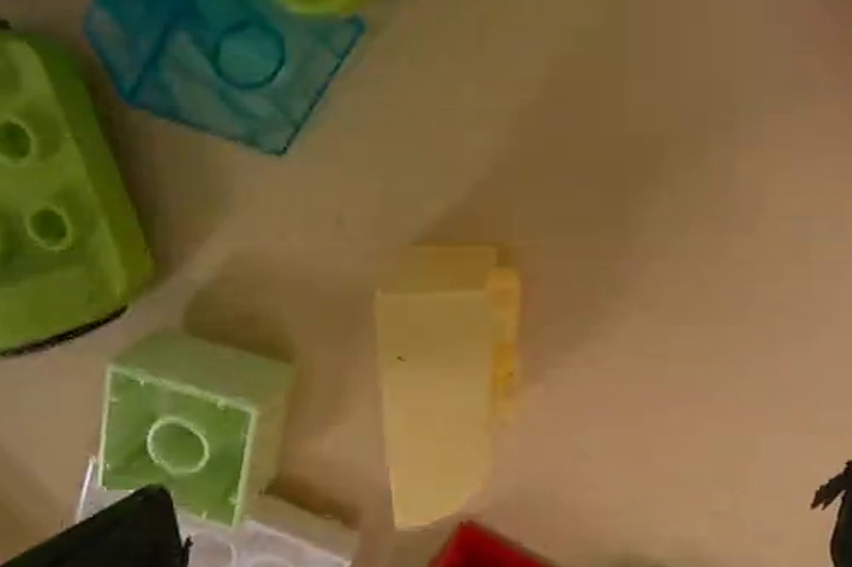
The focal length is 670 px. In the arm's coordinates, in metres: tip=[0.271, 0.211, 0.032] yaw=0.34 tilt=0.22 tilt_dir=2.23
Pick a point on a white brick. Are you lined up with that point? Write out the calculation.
White brick: pixel (276, 562)
Going straight down, the gripper lands at: (525, 365)
Gap right in the picture ≈ -0.058 m
Gap up in the picture ≈ -0.047 m
Picture right, in the arm's axes = (cos(yaw), sin(yaw)) = (cos(0.34), sin(0.34)) = (0.943, 0.333)
Picture up, in the arm's axes = (-sin(yaw), cos(yaw)) = (-0.333, 0.943)
Move = gap right × picture right + gap up × picture up = -0.058 × (0.943, 0.333) + (-0.047) × (-0.333, 0.943) = (-0.039, -0.064) m
Target = tip + move = (0.271, 0.211) + (-0.039, -0.064) = (0.232, 0.147) m
Distance to move = √((-0.039)² + (-0.064)²) = 0.075 m
Lined up (within 0.02 m)? 0.075 ≥ 0.02, so no
